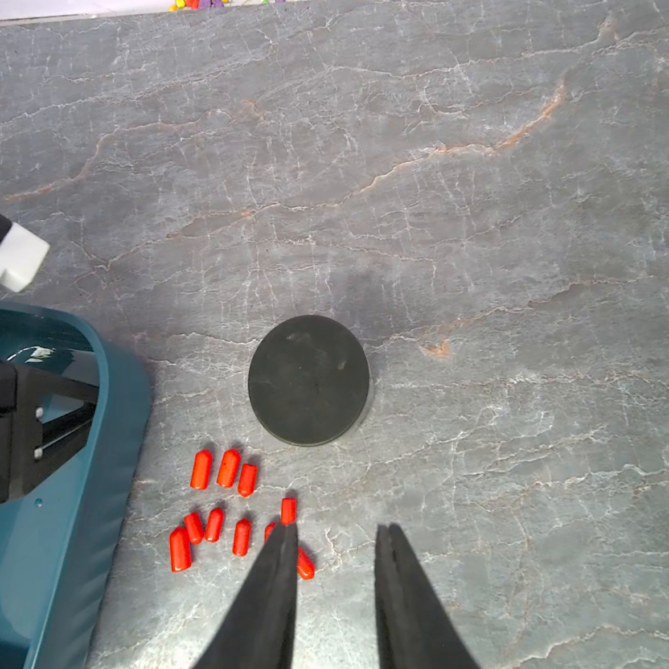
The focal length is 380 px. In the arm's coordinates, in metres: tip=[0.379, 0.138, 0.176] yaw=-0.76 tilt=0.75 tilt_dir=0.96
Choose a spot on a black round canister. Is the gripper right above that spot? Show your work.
Black round canister: pixel (308, 388)
Spot straight below the gripper: (368, 486)
Offset right in the image ≈ -0.029 m
Offset up in the image ≈ 0.052 m
Image right, in the arm's axes = (cos(yaw), sin(yaw)) = (cos(-0.76), sin(-0.76)) = (0.725, -0.689)
Image up, in the arm's axes = (-sin(yaw), cos(yaw)) = (0.689, 0.725)
Move = offset right × image right + offset up × image up = -0.029 × (0.725, -0.689) + 0.052 × (0.689, 0.725) = (0.015, 0.058) m
New position = tip + move = (0.379, 0.138) + (0.015, 0.058) = (0.394, 0.196) m
Length of the move = √(0.015² + 0.058²) = 0.060 m
Lined up (within 0.02 m)? 0.060 ≥ 0.02, so no
